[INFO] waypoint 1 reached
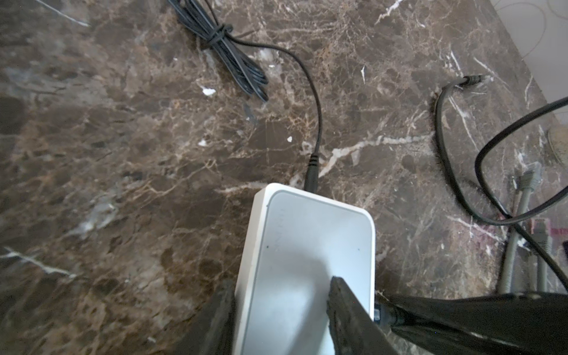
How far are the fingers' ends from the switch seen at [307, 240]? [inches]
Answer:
Approximately 1.0 inches
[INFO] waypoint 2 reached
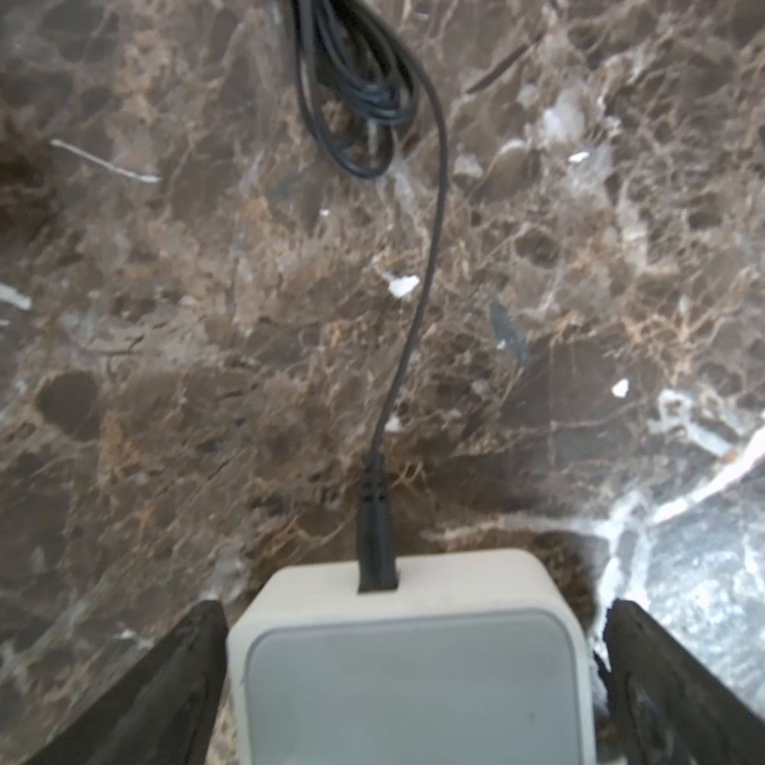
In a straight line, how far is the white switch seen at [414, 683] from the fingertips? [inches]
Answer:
Approximately 0.5 inches
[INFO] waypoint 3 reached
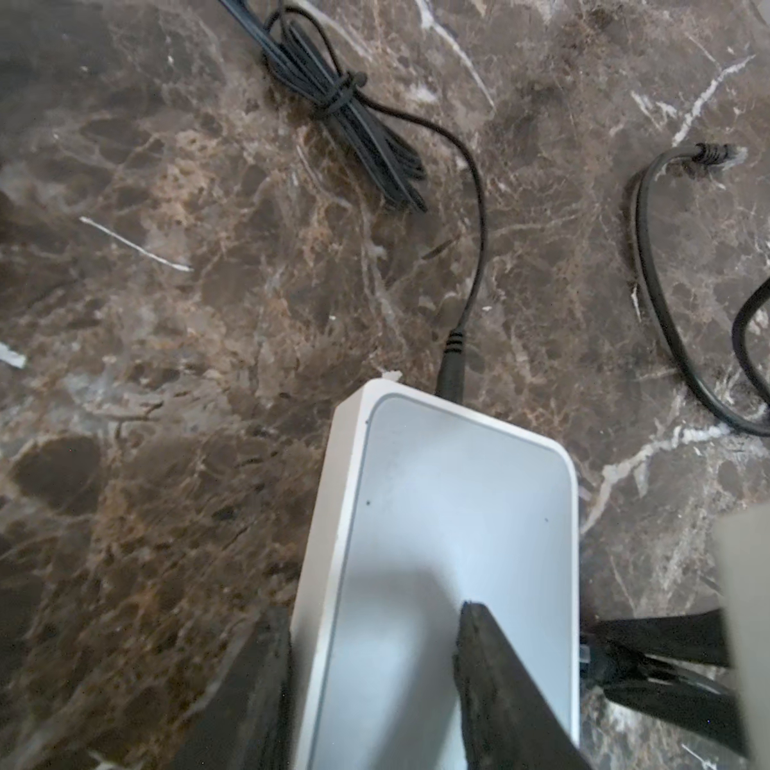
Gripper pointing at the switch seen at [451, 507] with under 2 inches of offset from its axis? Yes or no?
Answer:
Yes
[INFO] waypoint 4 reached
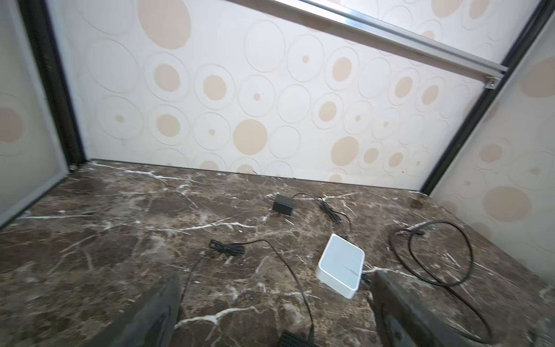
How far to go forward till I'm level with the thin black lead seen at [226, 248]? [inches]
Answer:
Approximately 7.4 inches
